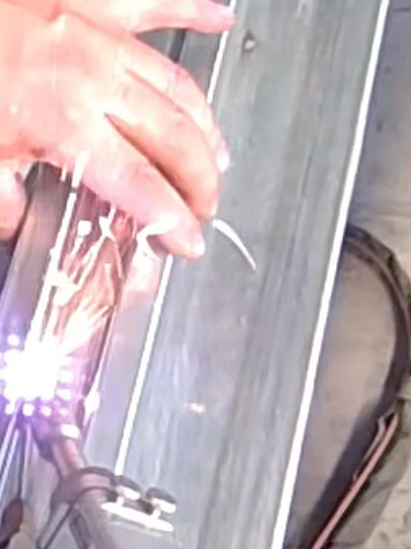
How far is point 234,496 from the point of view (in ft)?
1.664

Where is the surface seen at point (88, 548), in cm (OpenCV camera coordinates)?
(-3.7, 8.7, 32.2)

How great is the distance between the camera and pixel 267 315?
0.542m

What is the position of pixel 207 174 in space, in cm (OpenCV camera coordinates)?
(0.1, -4.5, 48.1)

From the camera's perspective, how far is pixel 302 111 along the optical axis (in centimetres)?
59.6

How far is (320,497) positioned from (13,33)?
3.246 feet

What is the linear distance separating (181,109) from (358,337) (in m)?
0.971

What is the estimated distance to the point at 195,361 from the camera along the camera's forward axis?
0.555m

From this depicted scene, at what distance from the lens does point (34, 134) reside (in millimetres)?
434

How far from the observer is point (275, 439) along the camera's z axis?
0.517 meters

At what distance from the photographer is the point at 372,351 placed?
1381 mm

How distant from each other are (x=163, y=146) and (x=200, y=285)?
123 mm

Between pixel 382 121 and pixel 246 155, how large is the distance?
982mm

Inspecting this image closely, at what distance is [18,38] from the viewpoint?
17.05 inches

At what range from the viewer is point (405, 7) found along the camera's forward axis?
159.5cm

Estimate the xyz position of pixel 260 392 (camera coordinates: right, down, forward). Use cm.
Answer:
(2.9, 6.1, 52.9)
